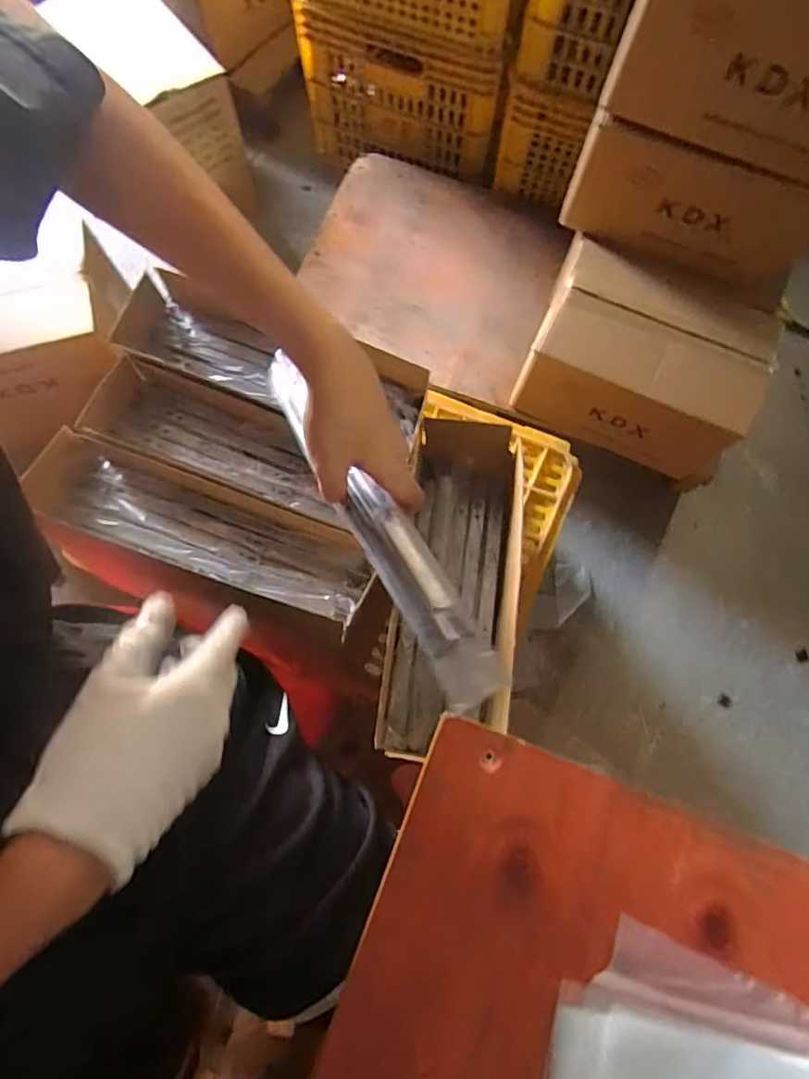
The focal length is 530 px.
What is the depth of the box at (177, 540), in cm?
50.8
